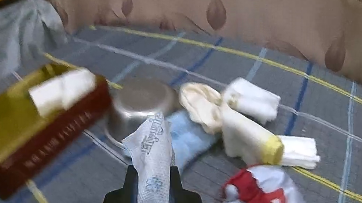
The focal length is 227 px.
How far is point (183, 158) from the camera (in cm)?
24.8
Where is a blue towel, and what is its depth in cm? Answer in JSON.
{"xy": [191, 140], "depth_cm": 25.7}
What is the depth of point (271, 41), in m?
0.418
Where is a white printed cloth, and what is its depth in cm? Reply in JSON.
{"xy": [154, 159], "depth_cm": 10.5}
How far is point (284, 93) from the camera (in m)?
0.340
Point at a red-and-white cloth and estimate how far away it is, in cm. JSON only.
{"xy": [264, 200], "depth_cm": 17.9}
